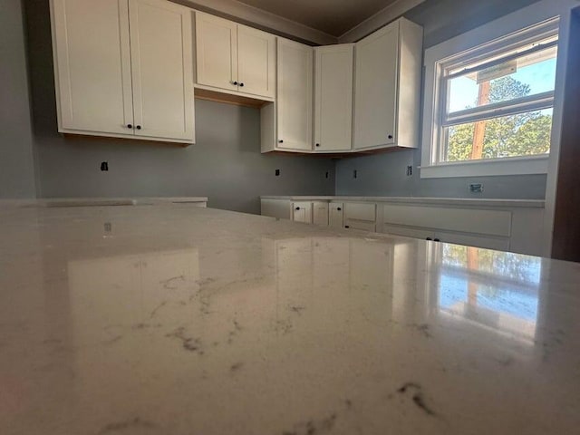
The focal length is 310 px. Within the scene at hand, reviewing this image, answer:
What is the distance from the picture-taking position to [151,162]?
9.44 ft

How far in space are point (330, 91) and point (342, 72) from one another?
206mm

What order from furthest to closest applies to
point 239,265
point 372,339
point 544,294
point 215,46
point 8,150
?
point 215,46 → point 8,150 → point 239,265 → point 544,294 → point 372,339

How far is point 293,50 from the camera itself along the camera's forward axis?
3.13 metres

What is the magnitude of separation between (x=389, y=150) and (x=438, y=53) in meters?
0.92

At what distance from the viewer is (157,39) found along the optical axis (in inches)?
99.4

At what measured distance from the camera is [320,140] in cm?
330

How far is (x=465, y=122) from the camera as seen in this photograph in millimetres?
2549

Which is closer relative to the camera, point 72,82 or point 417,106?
point 72,82

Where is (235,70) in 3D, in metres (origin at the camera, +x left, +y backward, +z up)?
(0.51, -2.86, 1.36)

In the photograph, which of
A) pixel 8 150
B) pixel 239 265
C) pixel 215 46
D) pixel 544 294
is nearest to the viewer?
pixel 544 294

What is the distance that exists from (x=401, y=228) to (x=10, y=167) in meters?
2.73

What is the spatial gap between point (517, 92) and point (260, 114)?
2.29 m

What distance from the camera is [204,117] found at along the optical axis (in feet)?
10.2

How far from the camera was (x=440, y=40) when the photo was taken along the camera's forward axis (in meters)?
2.66

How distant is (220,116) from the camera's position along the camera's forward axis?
3.19m

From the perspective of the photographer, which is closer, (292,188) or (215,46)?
(215,46)

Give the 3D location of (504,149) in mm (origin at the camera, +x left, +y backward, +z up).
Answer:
(-1607, -2314, 506)

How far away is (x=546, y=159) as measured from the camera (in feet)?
6.70

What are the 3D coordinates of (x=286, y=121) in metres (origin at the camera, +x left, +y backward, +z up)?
(0.03, -3.19, 0.99)

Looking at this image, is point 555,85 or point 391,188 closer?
point 555,85

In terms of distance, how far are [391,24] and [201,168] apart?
2.18 meters

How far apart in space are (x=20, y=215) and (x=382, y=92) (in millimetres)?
2800
